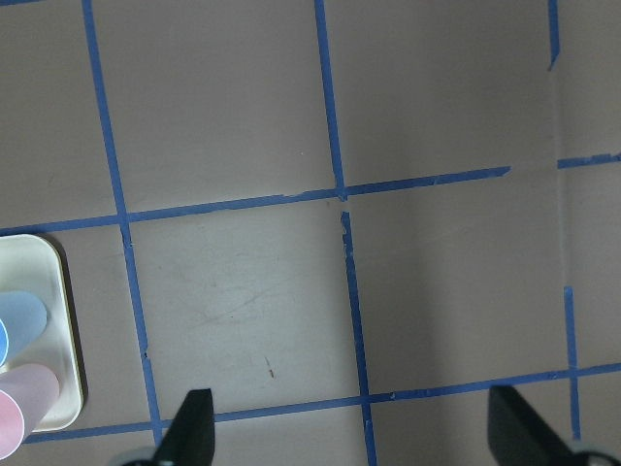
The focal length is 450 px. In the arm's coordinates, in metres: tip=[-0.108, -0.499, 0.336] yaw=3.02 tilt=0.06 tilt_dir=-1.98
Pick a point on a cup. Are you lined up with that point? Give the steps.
Cup: at (29, 387)
Where the gripper would land: (321, 269)
Error right in the picture: about -0.305 m
Error up in the picture: about -0.111 m
Picture right, in the arm's axes = (cos(yaw), sin(yaw)) = (cos(3.02), sin(3.02)) = (-0.993, 0.121)
Picture up, in the arm's axes = (-sin(yaw), cos(yaw)) = (-0.121, -0.993)
Move = error right * picture right + error up * picture up = -0.305 * (-0.993, 0.121) + (-0.111) * (-0.121, -0.993) = (0.316, 0.073) m
Target = tip + move = (-0.108, -0.499) + (0.316, 0.073) = (0.208, -0.426) m
Length of the move = sqrt(0.316^2 + 0.073^2) = 0.324 m
Lined up (within 0.02 m)? 0.324 >= 0.02, so no
